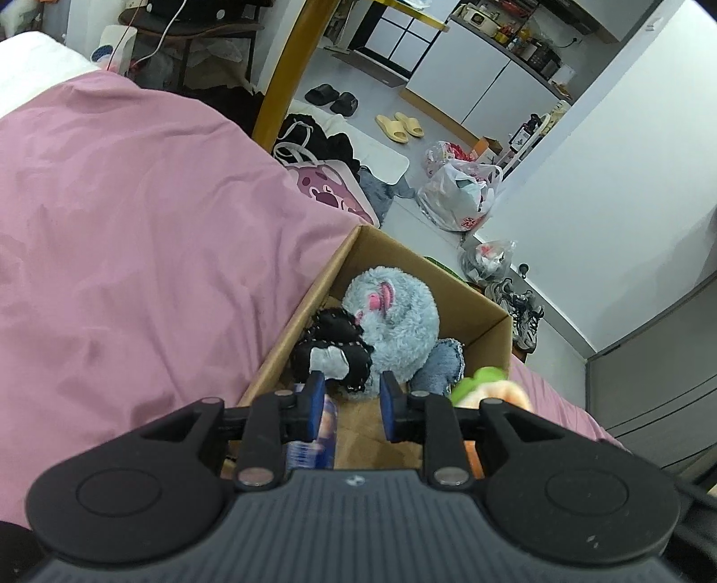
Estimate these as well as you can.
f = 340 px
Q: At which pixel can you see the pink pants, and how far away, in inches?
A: I can't tell, because I don't see any pink pants.
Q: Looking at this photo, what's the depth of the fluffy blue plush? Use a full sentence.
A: Seen from the camera, the fluffy blue plush lies at a depth of 9.4 inches.
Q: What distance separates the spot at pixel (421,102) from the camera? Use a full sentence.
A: The spot at pixel (421,102) lies at roughly 78.1 inches from the camera.
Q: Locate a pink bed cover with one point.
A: (134,224)
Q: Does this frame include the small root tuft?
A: no
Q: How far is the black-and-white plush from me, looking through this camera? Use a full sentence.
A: The range from the camera to the black-and-white plush is 8.2 inches.
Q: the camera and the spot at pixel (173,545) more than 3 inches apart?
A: no
